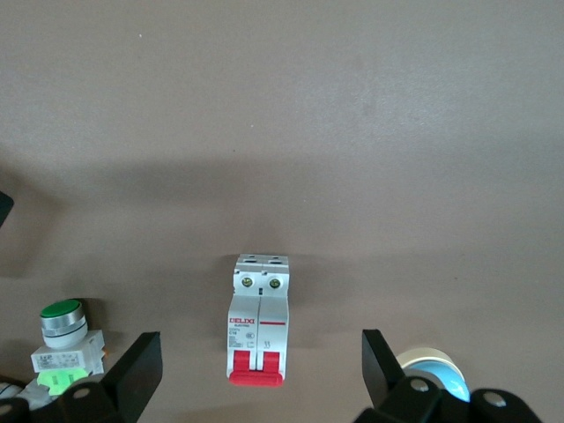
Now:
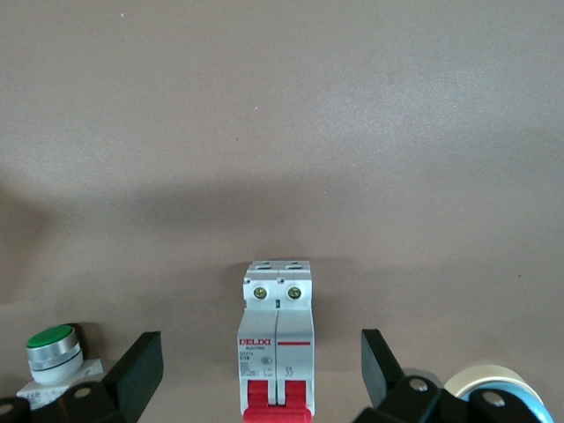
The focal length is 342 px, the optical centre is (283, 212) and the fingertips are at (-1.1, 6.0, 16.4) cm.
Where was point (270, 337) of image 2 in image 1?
[254, 318]
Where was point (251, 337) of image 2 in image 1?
[239, 316]
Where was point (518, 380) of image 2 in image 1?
[447, 360]
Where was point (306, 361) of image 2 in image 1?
[281, 337]
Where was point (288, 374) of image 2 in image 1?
[266, 347]
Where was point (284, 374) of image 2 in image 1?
[263, 347]
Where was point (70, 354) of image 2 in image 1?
[78, 325]
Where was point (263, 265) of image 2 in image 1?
[249, 258]
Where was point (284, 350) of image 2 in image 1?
[264, 328]
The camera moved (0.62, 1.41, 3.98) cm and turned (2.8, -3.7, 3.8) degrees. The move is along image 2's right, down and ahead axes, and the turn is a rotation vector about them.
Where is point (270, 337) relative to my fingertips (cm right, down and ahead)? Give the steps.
In image 1: (254, 318)
Lens distortion: small
With the camera's turn undone = (254, 318) rotated by (-2.8, 3.7, -3.8) degrees = (284, 337)
Parallax in x = 284 − 270 = 14 px
Pixels from centre = 284 − 283 = 1 px
Depth = (focal length × move right − pixels from centre × move ahead) ÷ parallax = (342 × 0.62 − 1 × 3.98) ÷ 14 = (212.04 − 3.98) ÷ 14 = 208.06 ÷ 14 = 14.9 cm
Right of the camera = (x − centre x) × depth ÷ focal length = (270 − 283) × 14.9 ÷ 342 = -0.6 cm
Down from the camera = (y − centre y) × depth ÷ focal length = (337 − 212) × 14.9 ÷ 342 = 5.4 cm
Offset = (right, down, depth) − fingertips = (-0.6, 5.4, 14.9) − (-1.1, 6.0, 16.4) = (0.5, -0.6, -1.5) cm
Between the fingers? yes
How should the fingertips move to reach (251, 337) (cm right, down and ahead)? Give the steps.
In image 1: (239, 316)
Lens distortion: small
With the camera's turn undone = (239, 316) rotated by (-2.8, 3.7, -3.8) degrees = (268, 336)
Parallax in x = 268 − 251 = 17 px
Pixels from centre = 268 − 283 = -15 px
Depth = (focal length × move right − pixels from centre × move ahead) ÷ parallax = (342 × 0.62 − (-15) × 3.98) ÷ 17 = (212.04 − (-59.7)) ÷ 17 = 271.74 ÷ 17 = 16.0 cm
Right of the camera = (x − centre x) × depth ÷ focal length = (251 − 283) × 16.0 ÷ 342 = -1.5 cm
Down from the camera = (y − centre y) × depth ÷ focal length = (337 − 212) × 16.0 ÷ 342 = 5.8 cm
Offset = (right, down, depth) − fingertips = (-1.5, 5.8, 16.0) − (-1.1, 6.0, 16.4) = (-0.4, -0.2, -0.4) cm
Between the fingers? yes
